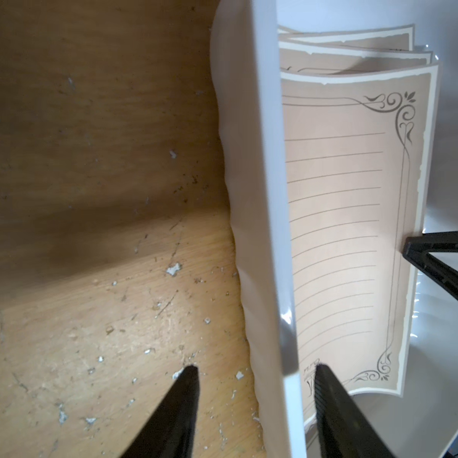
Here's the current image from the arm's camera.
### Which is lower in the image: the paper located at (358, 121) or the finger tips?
the finger tips

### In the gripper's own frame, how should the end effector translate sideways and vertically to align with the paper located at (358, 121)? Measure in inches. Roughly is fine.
right: 3; up: 3

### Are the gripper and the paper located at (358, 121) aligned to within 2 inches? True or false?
false

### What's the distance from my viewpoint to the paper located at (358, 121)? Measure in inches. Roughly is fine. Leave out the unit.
7

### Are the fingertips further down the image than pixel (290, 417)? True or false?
false

